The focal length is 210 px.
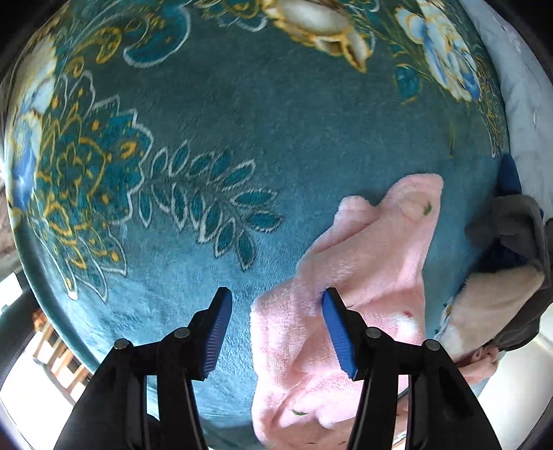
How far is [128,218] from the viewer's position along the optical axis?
0.13 m

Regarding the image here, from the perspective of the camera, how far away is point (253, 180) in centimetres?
14.6

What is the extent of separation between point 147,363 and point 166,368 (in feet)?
0.05

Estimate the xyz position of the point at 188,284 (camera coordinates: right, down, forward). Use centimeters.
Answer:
(-6.8, 3.7, 15.4)

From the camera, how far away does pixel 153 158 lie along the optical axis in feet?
0.39

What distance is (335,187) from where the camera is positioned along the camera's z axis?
0.545 ft

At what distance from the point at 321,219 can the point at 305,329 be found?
3.41 inches

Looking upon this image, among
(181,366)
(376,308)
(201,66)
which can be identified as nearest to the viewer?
(181,366)

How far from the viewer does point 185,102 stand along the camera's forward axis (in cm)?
11.7

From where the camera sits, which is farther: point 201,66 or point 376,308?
point 376,308

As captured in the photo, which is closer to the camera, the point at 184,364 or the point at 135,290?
the point at 184,364

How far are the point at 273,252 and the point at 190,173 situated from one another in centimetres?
8.5

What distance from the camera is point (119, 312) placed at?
14.4 cm

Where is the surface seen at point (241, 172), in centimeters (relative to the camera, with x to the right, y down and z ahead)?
(-2.4, -4.5, 14.2)

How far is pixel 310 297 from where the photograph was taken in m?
0.13

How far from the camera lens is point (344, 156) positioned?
16.2cm

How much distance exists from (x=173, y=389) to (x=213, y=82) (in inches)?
6.88
